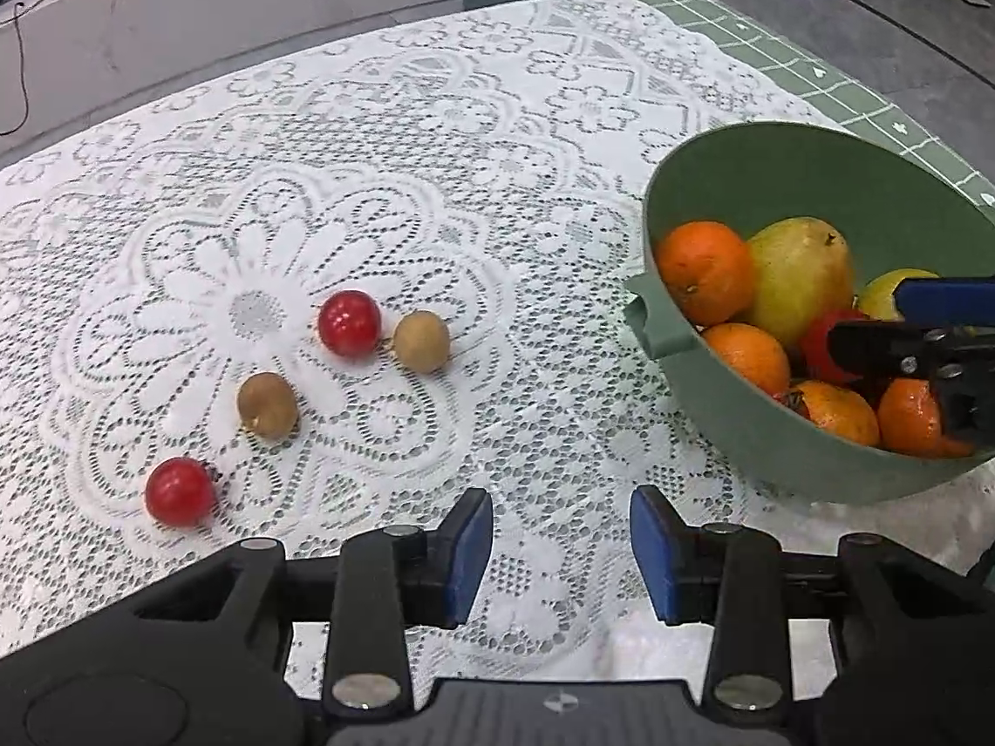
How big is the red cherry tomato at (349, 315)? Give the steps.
Actual size ≈ 3.0 cm
Edge pixels: (349, 290), (349, 357)
Size in the image = 357 − 290 = 67 px
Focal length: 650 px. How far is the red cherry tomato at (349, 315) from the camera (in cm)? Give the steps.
Distance from the camera = focal length × actual size ÷ size in the image = 650 × 3.0 ÷ 67 = 29.1 cm
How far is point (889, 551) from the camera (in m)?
0.090
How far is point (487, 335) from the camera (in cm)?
30.8
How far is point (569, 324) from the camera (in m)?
0.316
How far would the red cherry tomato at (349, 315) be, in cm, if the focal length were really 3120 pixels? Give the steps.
Distance from the camera = focal length × actual size ÷ size in the image = 3120 × 3.0 ÷ 67 = 139.7 cm
